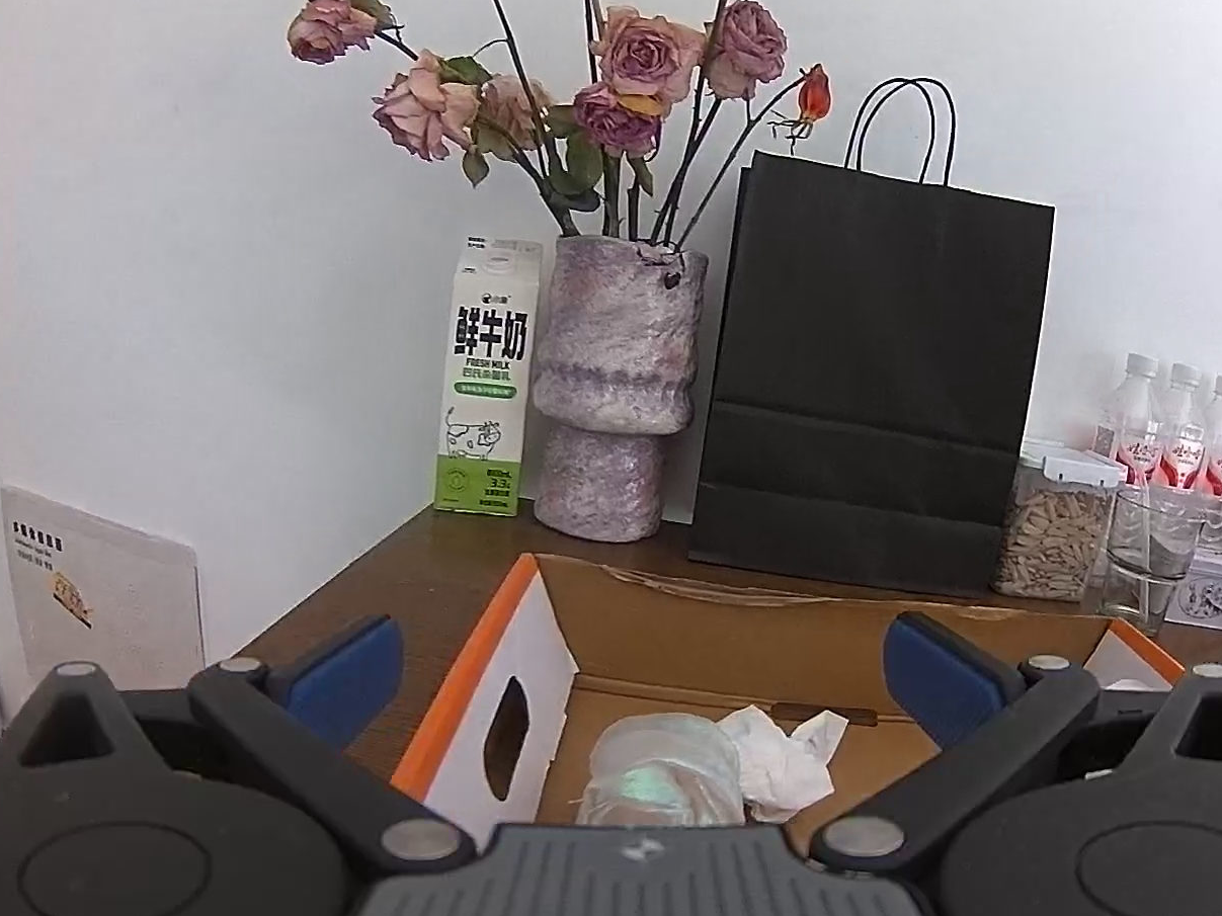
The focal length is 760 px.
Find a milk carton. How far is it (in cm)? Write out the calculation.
Pixel: (490, 379)
Edges: (473, 515), (501, 239)
Apparent size = sqrt((501 - 473)^2 + (515 - 239)^2) = 277 px
Physical size ≈ 23.4 cm
Depth = focal length * physical size / apparent size = 760 * 23.4 / 277 = 64.2 cm
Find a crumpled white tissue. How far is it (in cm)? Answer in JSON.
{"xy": [782, 758], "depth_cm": 28.8}
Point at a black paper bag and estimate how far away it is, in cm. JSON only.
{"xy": [873, 373], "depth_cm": 56.3}
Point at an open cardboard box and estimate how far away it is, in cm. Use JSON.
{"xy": [731, 637], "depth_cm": 36.7}
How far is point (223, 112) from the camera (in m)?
0.693
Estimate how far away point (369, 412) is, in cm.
72.8
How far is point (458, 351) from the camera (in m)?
0.602
